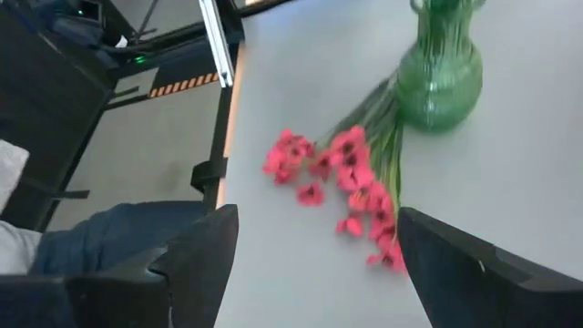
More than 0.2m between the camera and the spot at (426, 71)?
yes
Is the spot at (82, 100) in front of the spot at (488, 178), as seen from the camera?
no
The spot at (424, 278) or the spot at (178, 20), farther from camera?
The spot at (178, 20) is more distant.
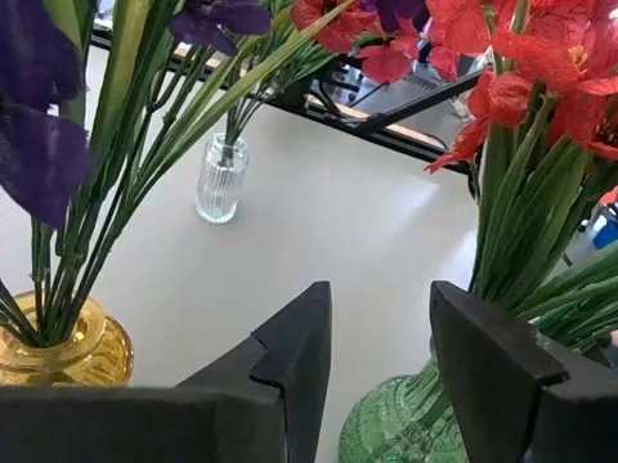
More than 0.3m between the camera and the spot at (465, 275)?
yes
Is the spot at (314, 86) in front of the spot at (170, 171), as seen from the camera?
no
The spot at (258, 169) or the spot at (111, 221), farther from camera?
The spot at (258, 169) is more distant.
